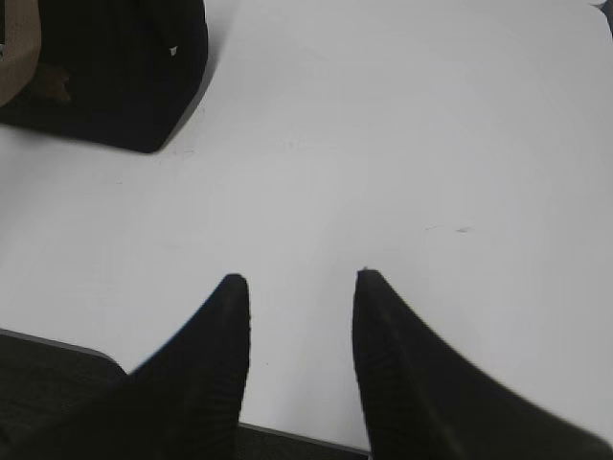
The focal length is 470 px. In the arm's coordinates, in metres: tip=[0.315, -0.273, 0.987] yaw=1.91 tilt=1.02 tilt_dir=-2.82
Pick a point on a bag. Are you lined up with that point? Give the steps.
Bag: at (124, 77)
Spot straight below the gripper: (289, 439)
Error right in the image ≈ -0.128 m
Error up in the image ≈ 0.245 m
Image right, in the arm's axes = (cos(yaw), sin(yaw)) = (cos(1.91), sin(1.91)) = (-0.333, 0.943)
Image up, in the arm's axes = (-sin(yaw), cos(yaw)) = (-0.943, -0.333)
Move = error right × image right + error up × image up = -0.128 × (-0.333, 0.943) + 0.245 × (-0.943, -0.333) = (-0.188, -0.202) m
Goal = tip + move = (0.315, -0.273) + (-0.188, -0.202) = (0.127, -0.475) m
Length of the move = √((-0.188)² + (-0.202)²) = 0.276 m
Lined up (within 0.02 m)? 0.276 ≥ 0.02, so no
